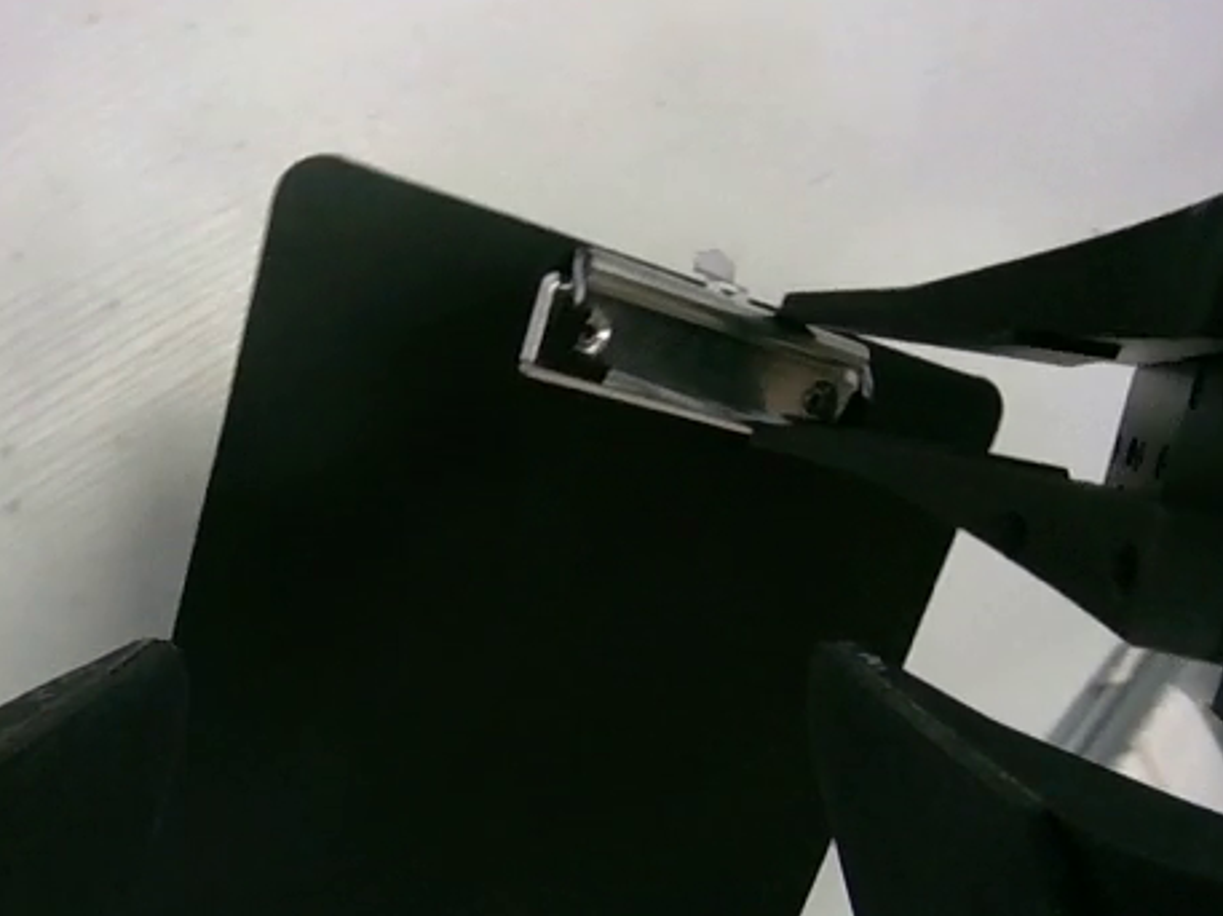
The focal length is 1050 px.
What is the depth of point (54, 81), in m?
0.30
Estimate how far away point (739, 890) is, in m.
0.27
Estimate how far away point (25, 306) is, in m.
0.29
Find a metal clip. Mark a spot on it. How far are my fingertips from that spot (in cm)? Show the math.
Where the fingertips would meet: pixel (493, 666), depth ≈ 14.9 cm
Metal clip: pixel (624, 330), depth ≈ 23.1 cm
Forward = object depth - fingertip depth = 23.1 - 14.9 = 8.2 cm
Right of the fingertips ≈ 2.6 cm
Down from the fingertips ≈ -6.5 cm
Distance = √(forward² + right² + down²) = √(8.2² + 2.6² + (-6.5)²) = 10.8 cm
